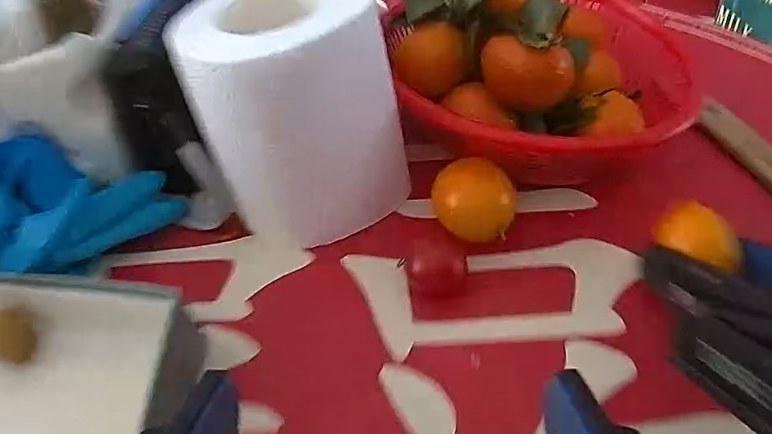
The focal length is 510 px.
If held right in front of the wrist camera, which would block more of the view, the paper towel roll or the small red tomato at (436, 261)? the paper towel roll
Which would need the smaller protective sleeve, the small red tomato at (436, 261) or the paper towel roll? the small red tomato
Would shifting the paper towel roll to the left, in the camera's view, reduce its clearance from the small red tomato at (436, 261)? no
To swap the small red tomato at (436, 261) and the paper towel roll, which way should someone at the camera slide the small red tomato at (436, 261), right or left? left
Scanning the photo from top to bottom, do you reach the paper towel roll after the small red tomato at (436, 261)? no
Which way should the camera pan to bring the white tray at (117, 360) to the middle of the frame: right or left? left
